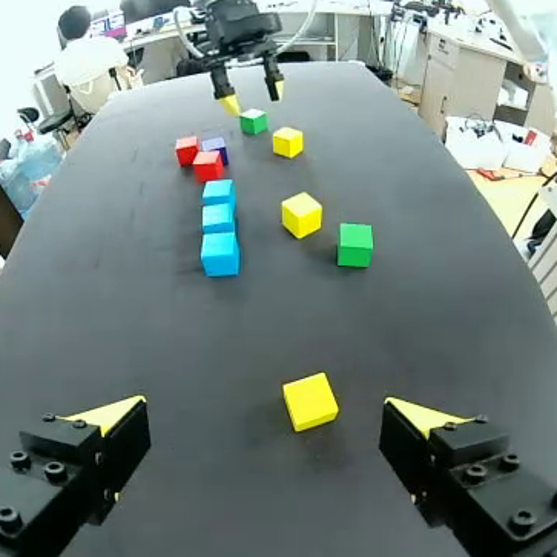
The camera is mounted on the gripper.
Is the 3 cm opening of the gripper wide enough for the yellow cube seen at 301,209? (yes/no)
No.
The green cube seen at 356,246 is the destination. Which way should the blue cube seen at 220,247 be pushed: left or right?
right
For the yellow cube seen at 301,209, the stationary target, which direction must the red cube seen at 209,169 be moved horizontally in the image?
right
